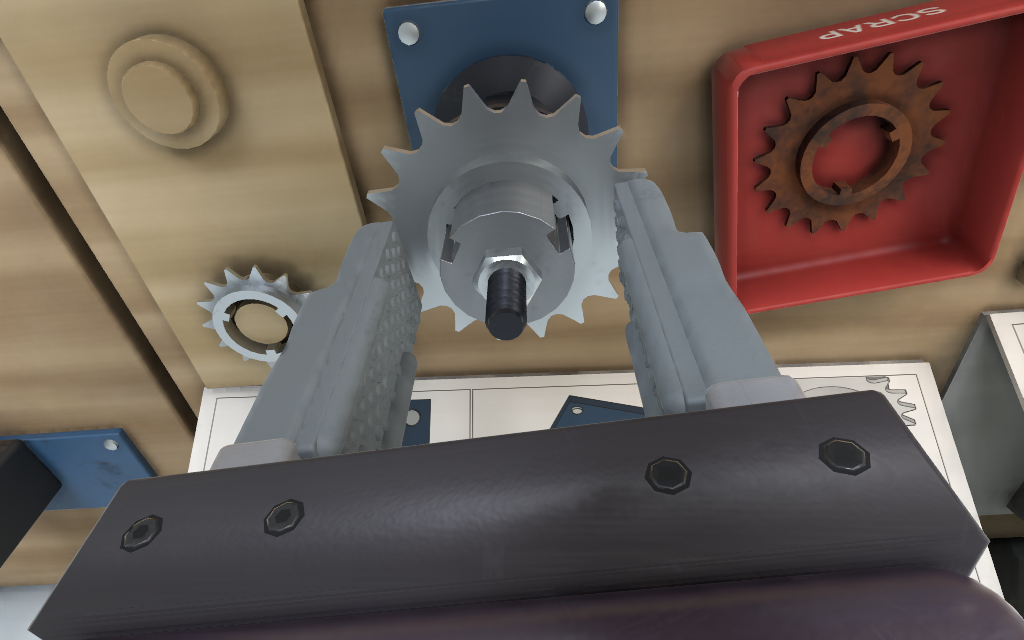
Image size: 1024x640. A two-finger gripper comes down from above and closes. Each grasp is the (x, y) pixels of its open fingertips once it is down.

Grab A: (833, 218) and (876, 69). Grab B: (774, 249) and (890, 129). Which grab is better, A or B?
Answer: A

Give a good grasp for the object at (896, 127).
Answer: [[786, 211], [914, 82]]

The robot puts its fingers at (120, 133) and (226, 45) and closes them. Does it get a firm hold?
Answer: Yes

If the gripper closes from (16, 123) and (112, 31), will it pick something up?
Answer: No

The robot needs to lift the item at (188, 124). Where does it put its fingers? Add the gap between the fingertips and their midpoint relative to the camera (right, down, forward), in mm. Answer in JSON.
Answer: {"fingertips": [[107, 10], [230, 161]], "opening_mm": 65, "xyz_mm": [-137, -92, 231]}

